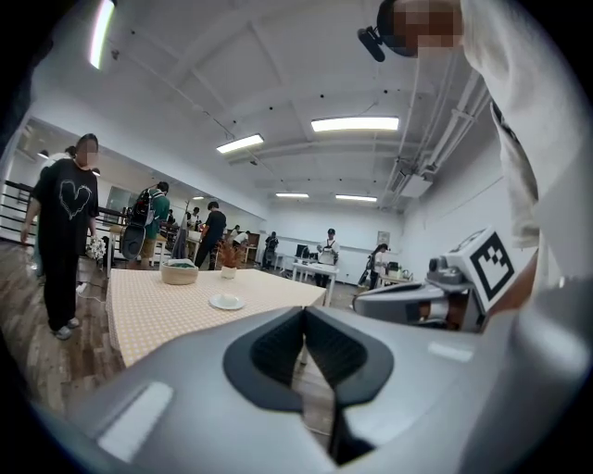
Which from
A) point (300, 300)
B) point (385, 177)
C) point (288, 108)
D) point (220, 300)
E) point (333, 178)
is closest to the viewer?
point (220, 300)

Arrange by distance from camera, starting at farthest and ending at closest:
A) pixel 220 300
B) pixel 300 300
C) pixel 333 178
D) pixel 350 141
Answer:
pixel 333 178, pixel 350 141, pixel 300 300, pixel 220 300

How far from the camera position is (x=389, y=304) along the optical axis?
12.7 centimetres

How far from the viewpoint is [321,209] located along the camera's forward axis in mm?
5410

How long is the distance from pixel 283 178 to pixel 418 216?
14.265ft

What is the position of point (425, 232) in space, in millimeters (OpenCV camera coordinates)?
(3084, -102, 2762)

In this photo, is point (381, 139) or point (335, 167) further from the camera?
point (335, 167)

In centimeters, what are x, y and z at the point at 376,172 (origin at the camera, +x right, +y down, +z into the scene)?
(205.5, -173.6, 330.1)

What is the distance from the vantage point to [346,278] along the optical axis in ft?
16.21

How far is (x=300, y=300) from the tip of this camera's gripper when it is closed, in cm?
73.2

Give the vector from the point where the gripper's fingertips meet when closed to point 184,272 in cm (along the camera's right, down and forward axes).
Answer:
(-59.4, 12.9, 47.3)

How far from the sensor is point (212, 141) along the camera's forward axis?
300.6 cm

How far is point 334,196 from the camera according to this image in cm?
496.6

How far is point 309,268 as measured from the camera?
2.58m

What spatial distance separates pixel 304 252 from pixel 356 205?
265.3cm

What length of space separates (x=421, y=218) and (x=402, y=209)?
1.65 meters

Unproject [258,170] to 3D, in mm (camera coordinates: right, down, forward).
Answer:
(-1387, -2190, 4261)

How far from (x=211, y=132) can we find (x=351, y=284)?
21.124ft

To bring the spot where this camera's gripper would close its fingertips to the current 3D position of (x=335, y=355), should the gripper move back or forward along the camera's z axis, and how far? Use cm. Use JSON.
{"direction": "back", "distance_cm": 3.5}

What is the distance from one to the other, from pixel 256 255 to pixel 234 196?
2638mm

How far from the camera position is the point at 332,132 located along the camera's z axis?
8.174ft

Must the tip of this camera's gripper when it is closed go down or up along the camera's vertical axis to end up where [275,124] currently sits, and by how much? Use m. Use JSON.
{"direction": "up", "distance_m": 2.490}

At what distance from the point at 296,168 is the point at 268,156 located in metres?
0.89

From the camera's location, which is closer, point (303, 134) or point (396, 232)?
point (303, 134)

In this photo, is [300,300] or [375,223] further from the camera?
[375,223]

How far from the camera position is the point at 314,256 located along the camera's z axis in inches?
208.37

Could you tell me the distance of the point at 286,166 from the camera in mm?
3843
